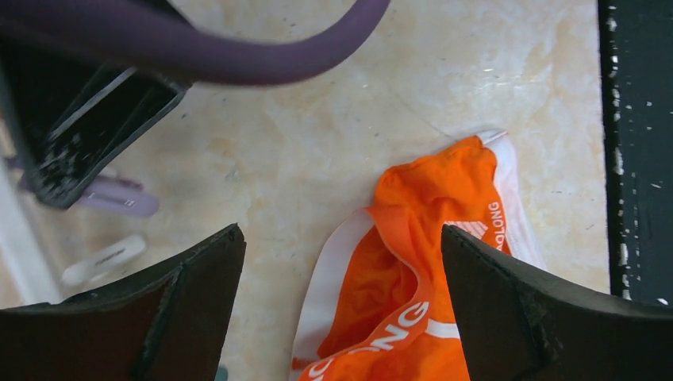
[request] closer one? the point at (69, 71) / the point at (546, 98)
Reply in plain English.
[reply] From the camera's viewpoint, the closer of the point at (69, 71) and the point at (546, 98) is the point at (69, 71).
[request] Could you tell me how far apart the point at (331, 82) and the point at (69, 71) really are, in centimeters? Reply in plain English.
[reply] The straight-line distance between the point at (331, 82) and the point at (69, 71) is 16.2 centimetres.
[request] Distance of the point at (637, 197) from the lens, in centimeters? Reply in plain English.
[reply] Measured from the camera, the point at (637, 197) is 23.2 centimetres away.
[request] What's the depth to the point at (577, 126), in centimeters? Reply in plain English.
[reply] The distance from the camera to the point at (577, 126) comes out to 23.7 centimetres.
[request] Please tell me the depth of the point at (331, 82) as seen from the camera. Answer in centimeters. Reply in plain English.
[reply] The camera sees the point at (331, 82) at a depth of 25.5 centimetres.
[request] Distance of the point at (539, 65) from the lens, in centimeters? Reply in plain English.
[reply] The estimated depth of the point at (539, 65) from the camera is 24.0 centimetres.
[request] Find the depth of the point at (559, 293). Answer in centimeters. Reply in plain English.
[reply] The picture puts the point at (559, 293) at a depth of 7.7 centimetres.
